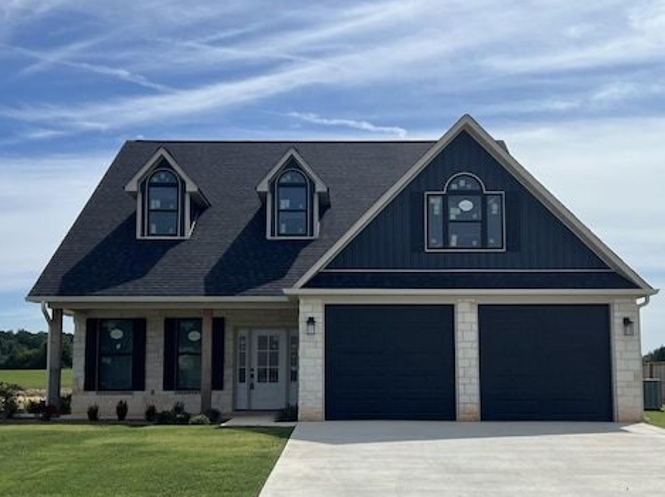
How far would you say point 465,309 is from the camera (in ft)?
56.5

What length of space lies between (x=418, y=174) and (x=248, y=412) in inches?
282

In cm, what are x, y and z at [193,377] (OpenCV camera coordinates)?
(-342, 319, 2012)

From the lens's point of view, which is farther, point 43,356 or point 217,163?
point 43,356

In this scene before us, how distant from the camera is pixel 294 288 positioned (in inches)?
680

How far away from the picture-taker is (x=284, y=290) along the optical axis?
17.2 meters

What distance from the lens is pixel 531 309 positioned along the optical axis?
17.3 metres

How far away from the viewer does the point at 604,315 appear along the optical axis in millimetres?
17236

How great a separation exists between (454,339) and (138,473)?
8.65 m

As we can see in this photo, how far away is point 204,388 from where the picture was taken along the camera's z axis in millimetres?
18852

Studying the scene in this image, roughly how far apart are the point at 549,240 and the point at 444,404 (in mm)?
4251

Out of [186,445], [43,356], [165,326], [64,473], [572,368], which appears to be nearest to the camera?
[64,473]

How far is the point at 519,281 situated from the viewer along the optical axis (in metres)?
17.3

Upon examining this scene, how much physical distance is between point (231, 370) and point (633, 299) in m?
9.55

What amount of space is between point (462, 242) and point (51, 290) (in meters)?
9.48

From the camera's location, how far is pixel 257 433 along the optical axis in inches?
582

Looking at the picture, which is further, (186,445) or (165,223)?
(165,223)

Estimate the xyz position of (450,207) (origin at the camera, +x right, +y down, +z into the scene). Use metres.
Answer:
(2.60, -0.91, 17.97)

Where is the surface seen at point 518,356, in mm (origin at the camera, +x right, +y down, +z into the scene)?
(3955, 2293, 17158)

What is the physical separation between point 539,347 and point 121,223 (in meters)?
11.1

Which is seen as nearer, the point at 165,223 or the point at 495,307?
the point at 495,307

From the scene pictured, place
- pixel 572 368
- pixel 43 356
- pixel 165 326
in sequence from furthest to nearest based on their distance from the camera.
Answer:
pixel 43 356 → pixel 165 326 → pixel 572 368

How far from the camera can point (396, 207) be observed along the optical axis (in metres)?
17.9
